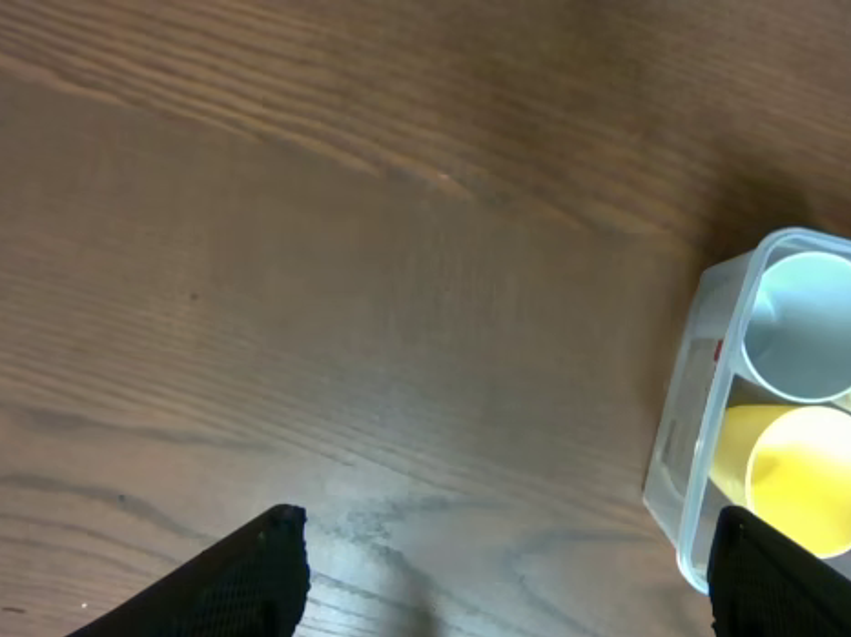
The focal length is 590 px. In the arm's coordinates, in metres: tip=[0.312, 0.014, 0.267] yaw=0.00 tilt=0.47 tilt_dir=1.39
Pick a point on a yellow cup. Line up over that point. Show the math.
Yellow cup: at (797, 470)
Going straight down, the gripper lands at: (457, 384)
Error right in the picture ~ 0.187 m
Error up in the picture ~ -0.043 m
Picture right, in the arm's axes = (cos(yaw), sin(yaw)) = (cos(0.00), sin(0.00)) = (1.000, 0.000)
Picture up, in the arm's axes = (-sin(yaw), cos(yaw)) = (0.000, 1.000)
Move = error right * picture right + error up * picture up = 0.187 * (1.000, 0.000) + (-0.043) * (0.000, 1.000) = (0.187, -0.043) m
New position = tip + move = (0.312, 0.014) + (0.187, -0.043) = (0.499, -0.029) m
Distance to move = sqrt(0.187**2 + (-0.043)**2) = 0.192 m
Already lined up (within 0.02 m)? 0.192 >= 0.02, so no
